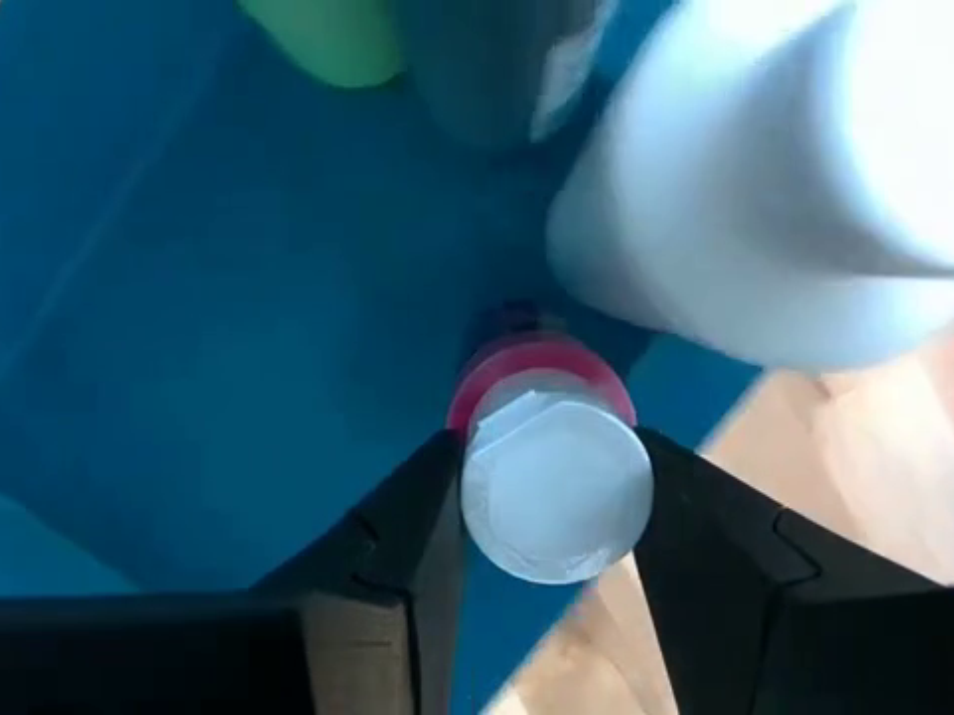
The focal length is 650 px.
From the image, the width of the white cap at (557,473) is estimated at 1.0 inches.
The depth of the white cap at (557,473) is 3.5 inches.
